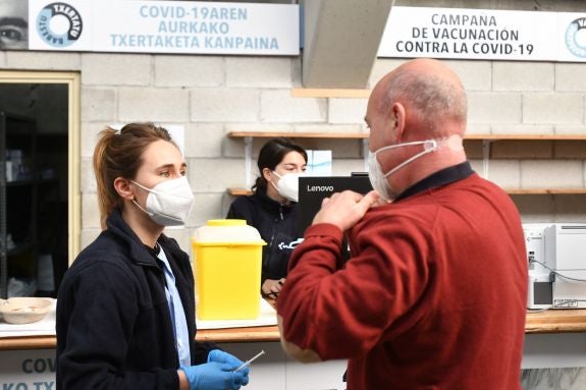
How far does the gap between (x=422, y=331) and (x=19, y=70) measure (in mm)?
3323

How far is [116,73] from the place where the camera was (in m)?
3.75

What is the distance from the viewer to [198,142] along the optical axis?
386 cm

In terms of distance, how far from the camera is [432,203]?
1051 millimetres

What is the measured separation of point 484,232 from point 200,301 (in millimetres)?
1336

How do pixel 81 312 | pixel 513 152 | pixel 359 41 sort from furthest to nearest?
pixel 513 152, pixel 359 41, pixel 81 312

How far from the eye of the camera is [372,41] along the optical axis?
356 centimetres

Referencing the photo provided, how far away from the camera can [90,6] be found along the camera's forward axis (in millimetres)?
3667

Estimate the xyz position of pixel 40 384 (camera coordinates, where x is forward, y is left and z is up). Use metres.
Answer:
(2.16, 0.83, -0.62)

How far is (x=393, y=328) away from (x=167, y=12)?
10.2 ft

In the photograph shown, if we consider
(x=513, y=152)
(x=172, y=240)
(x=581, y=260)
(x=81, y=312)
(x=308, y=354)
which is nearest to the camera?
(x=308, y=354)

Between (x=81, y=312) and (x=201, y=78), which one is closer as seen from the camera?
(x=81, y=312)

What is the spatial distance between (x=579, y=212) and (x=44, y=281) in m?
3.77

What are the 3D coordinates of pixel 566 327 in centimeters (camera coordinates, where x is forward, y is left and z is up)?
(229, -93, -45)

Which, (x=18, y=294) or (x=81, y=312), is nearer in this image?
(x=81, y=312)

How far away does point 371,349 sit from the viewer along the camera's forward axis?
1090mm

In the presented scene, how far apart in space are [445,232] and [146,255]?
0.72m

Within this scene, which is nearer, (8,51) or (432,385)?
(432,385)

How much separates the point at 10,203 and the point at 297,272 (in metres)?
4.20

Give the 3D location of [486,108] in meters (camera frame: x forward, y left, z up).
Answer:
(4.16, -1.21, 0.54)

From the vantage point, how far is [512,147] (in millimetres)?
4227

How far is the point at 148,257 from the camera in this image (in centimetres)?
146

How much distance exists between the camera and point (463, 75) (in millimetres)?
4089
